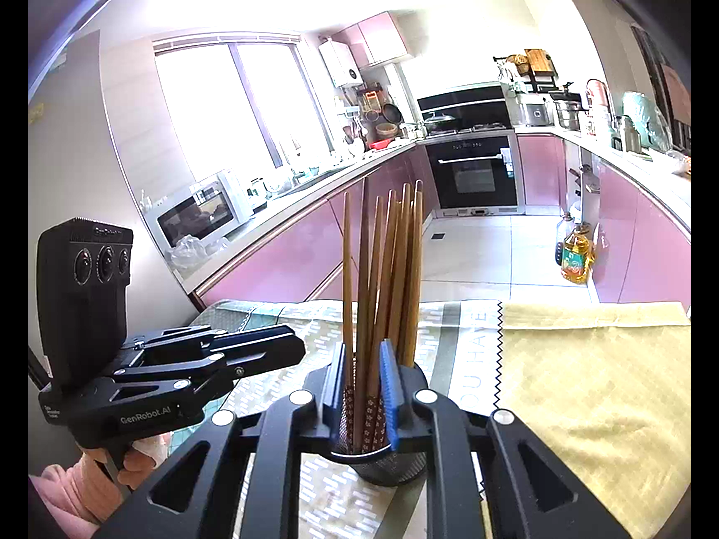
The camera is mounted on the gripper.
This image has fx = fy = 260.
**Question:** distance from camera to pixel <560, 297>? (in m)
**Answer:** 1.08m

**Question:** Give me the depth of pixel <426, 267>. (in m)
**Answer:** 1.75m

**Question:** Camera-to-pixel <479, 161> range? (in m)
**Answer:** 1.79m

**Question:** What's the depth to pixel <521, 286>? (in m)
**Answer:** 1.27m

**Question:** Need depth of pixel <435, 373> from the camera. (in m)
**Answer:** 0.25m

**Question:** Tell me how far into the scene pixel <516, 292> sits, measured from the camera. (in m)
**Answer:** 1.25m

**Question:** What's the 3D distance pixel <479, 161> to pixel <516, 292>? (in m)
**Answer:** 1.22m

